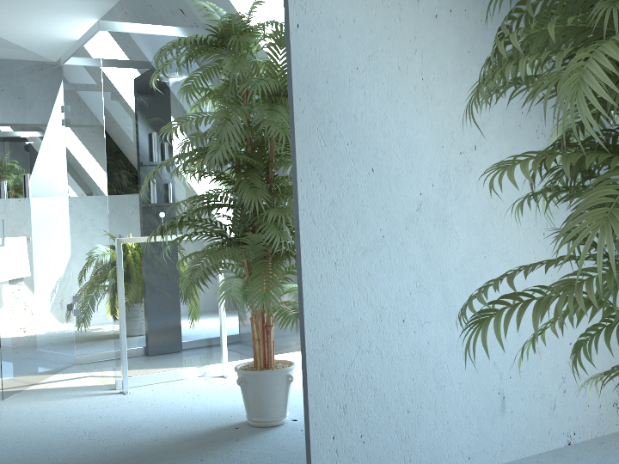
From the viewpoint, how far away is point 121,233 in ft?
6.99

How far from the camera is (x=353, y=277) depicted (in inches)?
98.1

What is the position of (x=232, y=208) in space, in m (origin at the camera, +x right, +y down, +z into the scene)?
(-0.23, -0.07, 2.30)

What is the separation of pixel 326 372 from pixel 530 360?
890 millimetres

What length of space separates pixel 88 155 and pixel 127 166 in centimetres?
11

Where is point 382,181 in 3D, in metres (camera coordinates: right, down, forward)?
(0.24, -0.17, 2.55)

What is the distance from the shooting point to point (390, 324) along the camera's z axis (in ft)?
8.41

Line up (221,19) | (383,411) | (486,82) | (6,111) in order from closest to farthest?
(486,82) → (6,111) → (221,19) → (383,411)

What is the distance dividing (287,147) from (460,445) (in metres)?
1.22

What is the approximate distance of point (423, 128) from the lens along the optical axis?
2.64 m

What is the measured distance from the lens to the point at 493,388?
278cm

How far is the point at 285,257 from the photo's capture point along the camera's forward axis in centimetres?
239

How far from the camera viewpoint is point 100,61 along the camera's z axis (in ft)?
6.90

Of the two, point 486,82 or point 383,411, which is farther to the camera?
point 383,411

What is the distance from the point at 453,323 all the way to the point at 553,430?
0.65 meters

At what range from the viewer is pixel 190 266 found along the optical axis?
223 centimetres

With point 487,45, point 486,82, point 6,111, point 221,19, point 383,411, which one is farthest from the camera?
point 487,45

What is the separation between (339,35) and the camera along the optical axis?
8.10 feet

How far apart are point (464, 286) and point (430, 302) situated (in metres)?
0.16

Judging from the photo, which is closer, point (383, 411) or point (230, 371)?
point (230, 371)

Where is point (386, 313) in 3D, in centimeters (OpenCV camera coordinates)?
(26, 27, 255)

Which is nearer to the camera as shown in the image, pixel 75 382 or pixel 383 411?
pixel 75 382

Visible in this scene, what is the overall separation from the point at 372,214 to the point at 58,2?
116 centimetres
